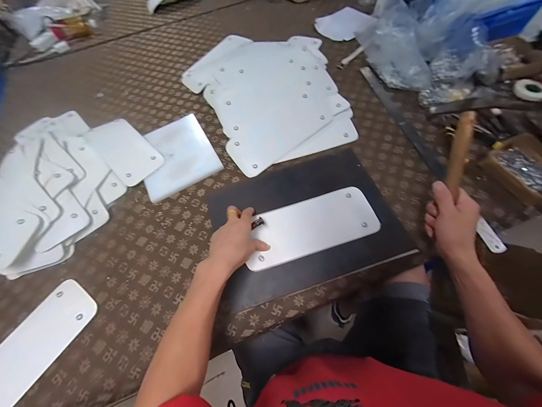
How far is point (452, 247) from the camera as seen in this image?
0.396 m

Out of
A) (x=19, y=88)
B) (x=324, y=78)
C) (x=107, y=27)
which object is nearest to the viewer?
(x=324, y=78)

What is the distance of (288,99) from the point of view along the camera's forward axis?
638 millimetres

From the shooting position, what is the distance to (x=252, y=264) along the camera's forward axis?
0.483 m

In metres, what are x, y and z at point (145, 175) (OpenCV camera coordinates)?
(-0.334, -0.073, 0.609)

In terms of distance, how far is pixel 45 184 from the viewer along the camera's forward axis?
1.765 feet

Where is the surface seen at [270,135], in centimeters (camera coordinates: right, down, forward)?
(-0.2, -18.4, 62.2)

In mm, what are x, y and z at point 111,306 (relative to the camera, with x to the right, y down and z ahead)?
(-331, 215, 475)

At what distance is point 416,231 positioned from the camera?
0.492 meters

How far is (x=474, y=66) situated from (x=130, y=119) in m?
0.991

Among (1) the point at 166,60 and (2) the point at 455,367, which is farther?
(1) the point at 166,60

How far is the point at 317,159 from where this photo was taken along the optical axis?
1.896ft

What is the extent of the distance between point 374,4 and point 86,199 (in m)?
1.143

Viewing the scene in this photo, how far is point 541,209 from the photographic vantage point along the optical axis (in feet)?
1.658

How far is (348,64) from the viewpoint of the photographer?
0.752m

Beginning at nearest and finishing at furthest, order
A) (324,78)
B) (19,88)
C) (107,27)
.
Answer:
(324,78) < (19,88) < (107,27)

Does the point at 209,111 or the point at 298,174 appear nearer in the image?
the point at 298,174

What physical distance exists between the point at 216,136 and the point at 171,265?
37.6 centimetres

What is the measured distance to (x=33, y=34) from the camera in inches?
39.64

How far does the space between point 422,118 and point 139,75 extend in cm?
94.9

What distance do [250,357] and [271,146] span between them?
51.8 cm

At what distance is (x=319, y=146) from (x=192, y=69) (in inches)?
21.68

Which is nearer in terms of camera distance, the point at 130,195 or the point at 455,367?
the point at 130,195
